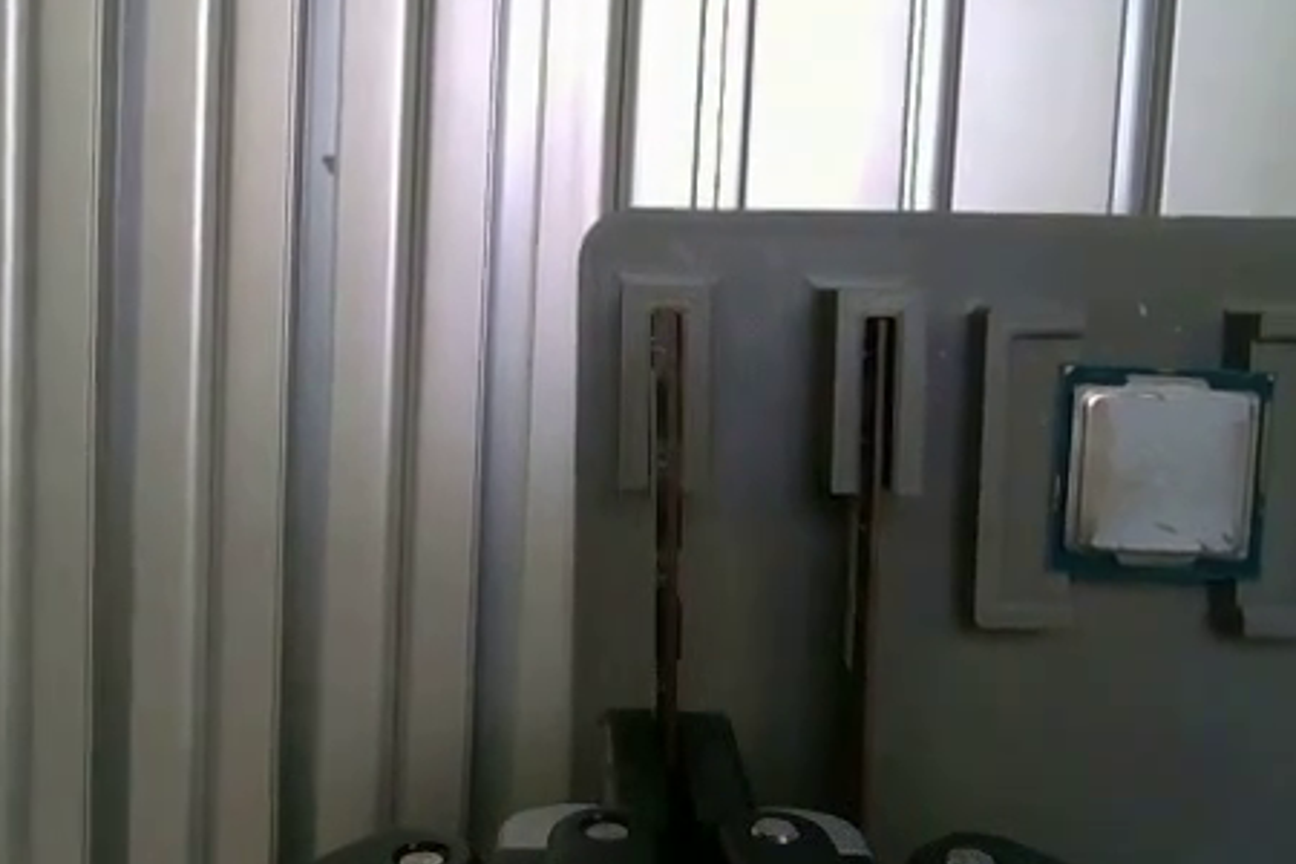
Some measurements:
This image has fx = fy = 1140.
Operator: How much jaw opening does the square processor require? [m] No need to be exact.
Robot: 0.04 m
